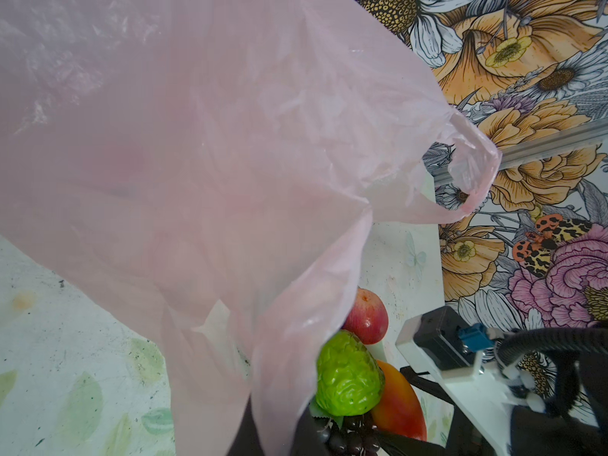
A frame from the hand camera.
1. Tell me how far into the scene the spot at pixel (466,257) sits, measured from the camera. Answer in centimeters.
82.1 cm or so.
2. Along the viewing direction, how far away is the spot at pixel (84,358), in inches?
It's 7.7 in away.
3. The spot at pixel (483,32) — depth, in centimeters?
I'd say 49.1 cm.
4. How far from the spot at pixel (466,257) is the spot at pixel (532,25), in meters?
Looks like 0.540 m.
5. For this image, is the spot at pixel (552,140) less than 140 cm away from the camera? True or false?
True
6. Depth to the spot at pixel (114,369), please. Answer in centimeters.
About 20.9 cm from the camera.
